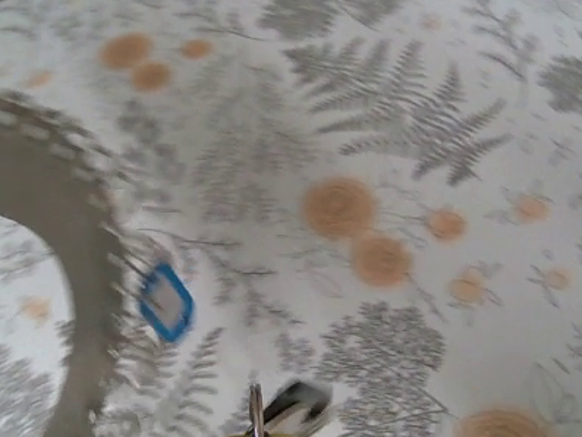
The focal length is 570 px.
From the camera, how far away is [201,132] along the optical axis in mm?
363

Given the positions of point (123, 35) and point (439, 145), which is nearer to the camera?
point (439, 145)

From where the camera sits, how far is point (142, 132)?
0.370m

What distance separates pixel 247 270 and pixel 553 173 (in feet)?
0.557

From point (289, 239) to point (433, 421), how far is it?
11.6cm

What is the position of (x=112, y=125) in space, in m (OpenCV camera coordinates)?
(-0.120, -0.062, 0.378)

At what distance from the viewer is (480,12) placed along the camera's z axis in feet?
1.295

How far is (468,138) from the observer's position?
0.333m

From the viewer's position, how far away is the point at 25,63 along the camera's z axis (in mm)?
431

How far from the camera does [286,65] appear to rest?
38.9cm

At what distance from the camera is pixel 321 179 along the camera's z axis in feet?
1.081

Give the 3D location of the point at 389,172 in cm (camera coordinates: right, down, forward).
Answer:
(5.4, -2.5, 32.6)

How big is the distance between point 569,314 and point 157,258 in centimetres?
20.7

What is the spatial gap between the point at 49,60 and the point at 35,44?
2.9 cm

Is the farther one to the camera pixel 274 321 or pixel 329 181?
pixel 329 181

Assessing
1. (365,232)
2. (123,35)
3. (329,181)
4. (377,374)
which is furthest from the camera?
(123,35)

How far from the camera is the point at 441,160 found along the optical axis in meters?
0.326
